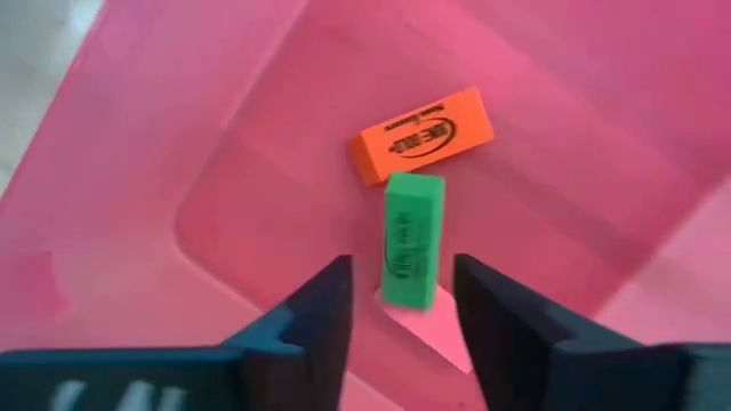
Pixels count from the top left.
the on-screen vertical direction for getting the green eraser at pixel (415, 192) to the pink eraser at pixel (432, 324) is down
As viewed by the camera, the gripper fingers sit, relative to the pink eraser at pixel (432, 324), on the left.
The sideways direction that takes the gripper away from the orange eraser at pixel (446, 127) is left.
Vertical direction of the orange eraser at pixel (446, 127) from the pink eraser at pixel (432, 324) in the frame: up
